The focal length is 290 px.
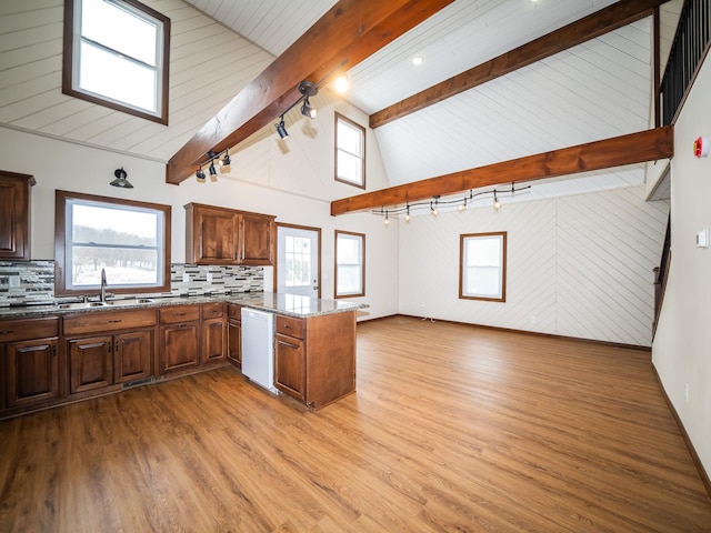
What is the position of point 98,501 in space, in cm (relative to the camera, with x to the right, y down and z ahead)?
(-151, 138, 171)

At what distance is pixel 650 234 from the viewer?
4766mm

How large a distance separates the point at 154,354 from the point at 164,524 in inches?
87.1

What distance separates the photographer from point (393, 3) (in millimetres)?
1518

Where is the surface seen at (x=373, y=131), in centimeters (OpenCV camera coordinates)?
(44, -323, 697)

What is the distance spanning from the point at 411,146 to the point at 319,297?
13.0 feet

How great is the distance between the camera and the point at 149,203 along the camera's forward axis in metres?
3.79

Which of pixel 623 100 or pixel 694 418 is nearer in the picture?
pixel 694 418

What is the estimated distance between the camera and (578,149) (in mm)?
3268

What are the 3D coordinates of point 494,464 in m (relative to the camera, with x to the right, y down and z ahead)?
(0.98, 1.39, 2.04)

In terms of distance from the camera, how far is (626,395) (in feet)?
10.3

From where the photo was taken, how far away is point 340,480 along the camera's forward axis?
190 cm

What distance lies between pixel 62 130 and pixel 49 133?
0.40 feet

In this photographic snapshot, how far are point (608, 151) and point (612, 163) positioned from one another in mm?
140

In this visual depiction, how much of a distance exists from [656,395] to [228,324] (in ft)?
16.4

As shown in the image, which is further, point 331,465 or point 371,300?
point 371,300

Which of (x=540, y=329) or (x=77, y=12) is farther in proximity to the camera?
(x=540, y=329)

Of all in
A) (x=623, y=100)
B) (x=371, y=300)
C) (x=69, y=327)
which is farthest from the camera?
(x=371, y=300)

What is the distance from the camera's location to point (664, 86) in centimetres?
349

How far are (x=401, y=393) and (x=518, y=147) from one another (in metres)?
4.95

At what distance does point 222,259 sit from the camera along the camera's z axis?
4.06 meters

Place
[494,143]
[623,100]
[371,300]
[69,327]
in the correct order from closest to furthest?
[69,327]
[623,100]
[494,143]
[371,300]

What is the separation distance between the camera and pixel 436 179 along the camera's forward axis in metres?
4.27
